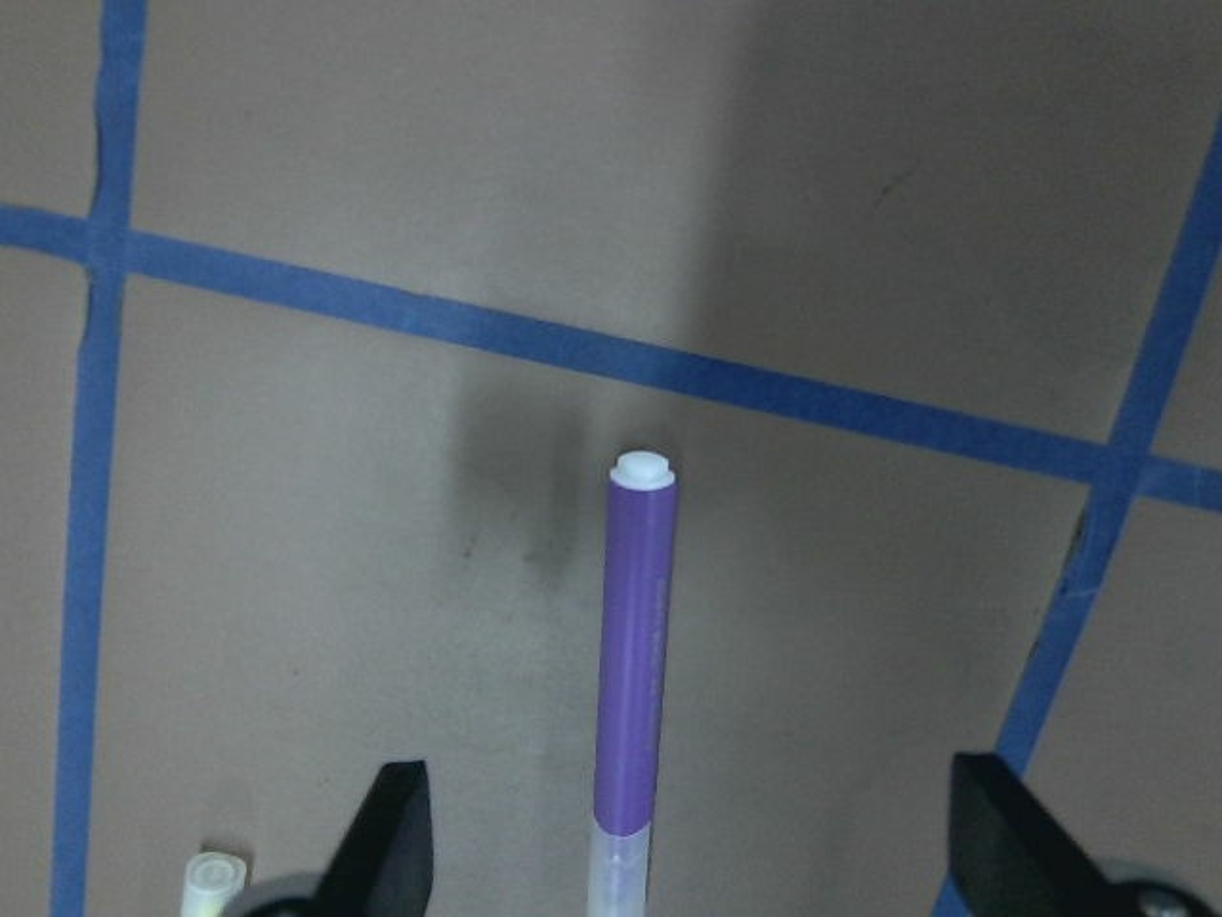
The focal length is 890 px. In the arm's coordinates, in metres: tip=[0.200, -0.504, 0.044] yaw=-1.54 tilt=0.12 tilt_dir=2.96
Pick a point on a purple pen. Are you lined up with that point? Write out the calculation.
Purple pen: pixel (642, 495)
Spot straight below the gripper: (674, 634)
Error right in the image ≈ -0.008 m
Error up in the image ≈ 0.038 m
Image right, in the arm's axes = (cos(yaw), sin(yaw)) = (cos(-1.54), sin(-1.54)) = (0.031, -1.000)
Image up, in the arm's axes = (-sin(yaw), cos(yaw)) = (1.000, 0.031)
Move = error right · image right + error up · image up = -0.008 · (0.031, -1.000) + 0.038 · (1.000, 0.031) = (0.038, 0.009) m
Target = tip + move = (0.200, -0.504) + (0.038, 0.009) = (0.238, -0.495) m
Length of the move = √(0.038² + 0.009²) = 0.039 m
Lined up (within 0.02 m)? 0.039 ≥ 0.02, so no
